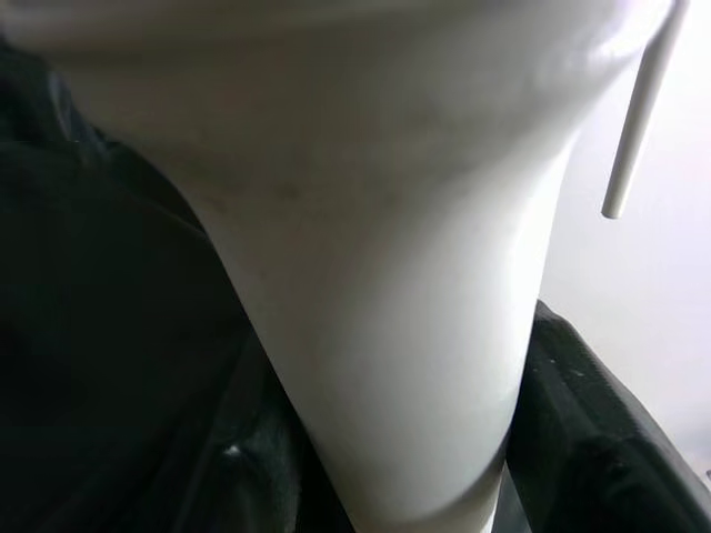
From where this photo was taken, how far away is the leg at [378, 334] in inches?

2.1 in

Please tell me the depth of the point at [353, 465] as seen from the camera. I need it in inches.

2.5 in

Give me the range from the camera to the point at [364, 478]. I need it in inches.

2.6 in

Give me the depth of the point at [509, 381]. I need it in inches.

2.4 in

